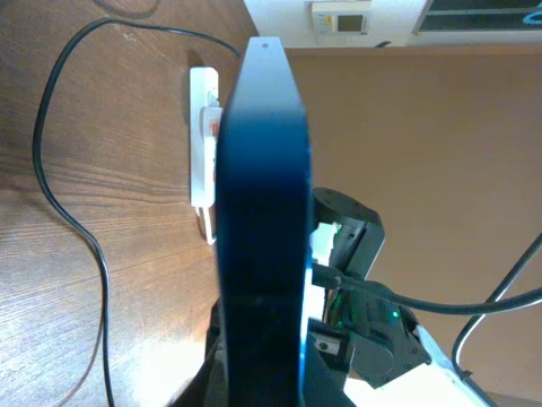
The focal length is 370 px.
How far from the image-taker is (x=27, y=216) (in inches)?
10.33

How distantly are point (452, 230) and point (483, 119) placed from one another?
276 millimetres

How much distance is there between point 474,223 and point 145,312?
772mm

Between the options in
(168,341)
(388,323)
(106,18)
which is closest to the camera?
(388,323)

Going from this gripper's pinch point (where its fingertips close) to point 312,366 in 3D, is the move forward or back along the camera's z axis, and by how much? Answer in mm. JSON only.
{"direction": "back", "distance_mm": 18}

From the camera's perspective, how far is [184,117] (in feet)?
1.681

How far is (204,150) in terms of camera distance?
543mm

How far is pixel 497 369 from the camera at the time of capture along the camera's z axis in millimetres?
851

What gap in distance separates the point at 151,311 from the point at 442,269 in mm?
701

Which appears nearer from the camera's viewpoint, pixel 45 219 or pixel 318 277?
pixel 318 277

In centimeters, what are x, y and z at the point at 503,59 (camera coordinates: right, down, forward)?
(55.7, -34.6, 87.8)

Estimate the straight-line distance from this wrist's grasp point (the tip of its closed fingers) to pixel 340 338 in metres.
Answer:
0.169

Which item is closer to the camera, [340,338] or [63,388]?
[340,338]

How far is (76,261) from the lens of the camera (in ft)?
1.040

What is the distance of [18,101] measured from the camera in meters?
0.248

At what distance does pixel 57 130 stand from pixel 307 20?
0.679m

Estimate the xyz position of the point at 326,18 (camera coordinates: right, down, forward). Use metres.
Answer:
(0.119, -0.393, 0.780)

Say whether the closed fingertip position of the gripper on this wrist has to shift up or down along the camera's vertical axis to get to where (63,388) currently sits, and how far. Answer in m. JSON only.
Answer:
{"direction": "down", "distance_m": 0.126}

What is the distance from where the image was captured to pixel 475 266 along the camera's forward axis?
86.7 cm

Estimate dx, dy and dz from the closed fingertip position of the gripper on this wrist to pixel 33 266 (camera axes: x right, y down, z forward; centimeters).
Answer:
(-17.6, 1.3, 17.5)

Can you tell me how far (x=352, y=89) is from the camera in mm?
940

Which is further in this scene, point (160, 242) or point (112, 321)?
point (160, 242)

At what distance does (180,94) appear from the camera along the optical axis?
19.49 inches

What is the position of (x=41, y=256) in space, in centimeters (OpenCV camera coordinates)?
(-17.7, 4.0, 27.8)

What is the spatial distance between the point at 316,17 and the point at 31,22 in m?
0.644

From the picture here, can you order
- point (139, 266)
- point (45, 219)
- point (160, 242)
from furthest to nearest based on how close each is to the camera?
point (160, 242), point (139, 266), point (45, 219)

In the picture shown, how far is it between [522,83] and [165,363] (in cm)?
97.0
